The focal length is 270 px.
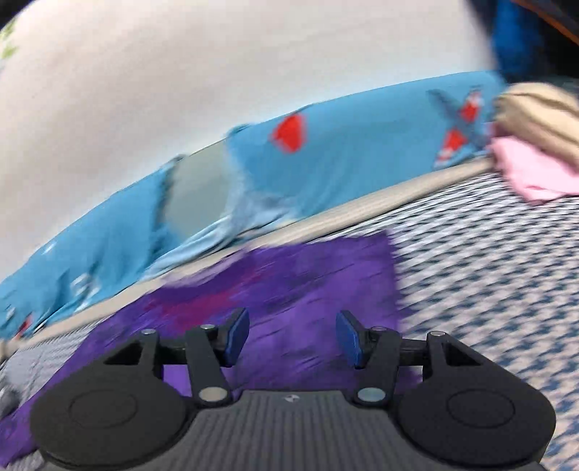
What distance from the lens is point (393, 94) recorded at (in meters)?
0.37

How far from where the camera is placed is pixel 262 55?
0.38 metres

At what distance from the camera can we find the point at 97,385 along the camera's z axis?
0.05 meters

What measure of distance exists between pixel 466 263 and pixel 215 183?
350 millimetres

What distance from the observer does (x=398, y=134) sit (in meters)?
0.38

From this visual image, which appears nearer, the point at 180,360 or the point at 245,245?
the point at 180,360

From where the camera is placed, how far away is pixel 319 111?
37.5 cm

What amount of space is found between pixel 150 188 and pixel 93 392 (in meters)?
0.41

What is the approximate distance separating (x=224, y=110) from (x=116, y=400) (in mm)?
465

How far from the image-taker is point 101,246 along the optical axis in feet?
1.32

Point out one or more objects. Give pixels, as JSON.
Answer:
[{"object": "pink cloth", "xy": [532, 174]}]

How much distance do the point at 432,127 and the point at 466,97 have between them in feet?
0.38

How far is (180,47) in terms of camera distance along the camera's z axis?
34.6 cm

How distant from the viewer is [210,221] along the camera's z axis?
0.40 meters

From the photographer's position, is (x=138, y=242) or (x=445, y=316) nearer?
(x=445, y=316)

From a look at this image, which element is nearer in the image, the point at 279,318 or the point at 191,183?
the point at 279,318

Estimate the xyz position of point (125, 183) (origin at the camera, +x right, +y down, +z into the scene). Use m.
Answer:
(-0.321, -0.131, 0.443)

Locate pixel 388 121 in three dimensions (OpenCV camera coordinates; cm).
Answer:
(15.5, -20.5, 37.1)
